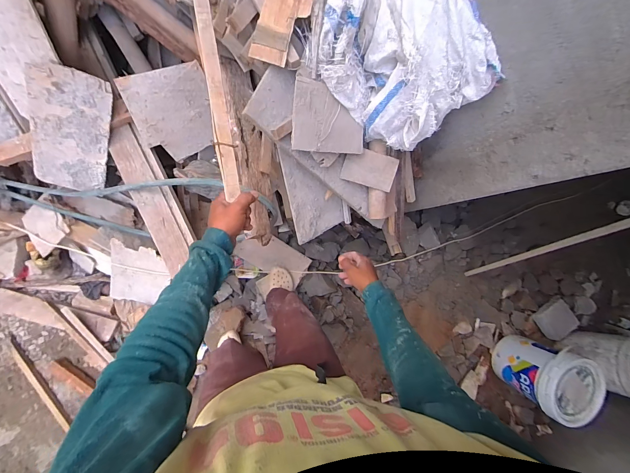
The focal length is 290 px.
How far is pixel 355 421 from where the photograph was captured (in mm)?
339

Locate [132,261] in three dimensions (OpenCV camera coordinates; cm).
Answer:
(-72.4, 9.8, 115.3)

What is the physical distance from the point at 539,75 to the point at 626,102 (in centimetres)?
16.3

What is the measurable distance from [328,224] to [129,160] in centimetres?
67.4

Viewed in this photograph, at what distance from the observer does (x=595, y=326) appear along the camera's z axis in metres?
1.491

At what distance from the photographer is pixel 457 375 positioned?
1345 mm

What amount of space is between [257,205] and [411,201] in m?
0.605

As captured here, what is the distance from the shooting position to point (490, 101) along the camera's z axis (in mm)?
711

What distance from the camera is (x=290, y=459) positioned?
0.261 metres

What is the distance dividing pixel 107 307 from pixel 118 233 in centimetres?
34.7

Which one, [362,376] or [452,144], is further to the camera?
[362,376]

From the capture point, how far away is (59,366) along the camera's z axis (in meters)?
1.163

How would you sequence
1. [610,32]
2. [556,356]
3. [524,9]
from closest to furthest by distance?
[610,32] < [524,9] < [556,356]

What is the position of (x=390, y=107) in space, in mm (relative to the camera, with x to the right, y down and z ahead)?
(197, -335, 755)

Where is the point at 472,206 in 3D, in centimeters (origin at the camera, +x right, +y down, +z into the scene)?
(80.6, -15.3, 148.8)

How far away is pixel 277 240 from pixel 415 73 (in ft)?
2.926

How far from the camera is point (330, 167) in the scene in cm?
88.7

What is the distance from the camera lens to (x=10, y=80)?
2.602 feet

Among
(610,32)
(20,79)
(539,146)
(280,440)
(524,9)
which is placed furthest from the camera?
(20,79)

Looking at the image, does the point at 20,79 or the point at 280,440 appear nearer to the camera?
the point at 280,440

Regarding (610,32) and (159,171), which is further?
(159,171)

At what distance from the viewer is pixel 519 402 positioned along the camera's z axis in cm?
139.0

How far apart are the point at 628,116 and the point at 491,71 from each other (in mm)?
257
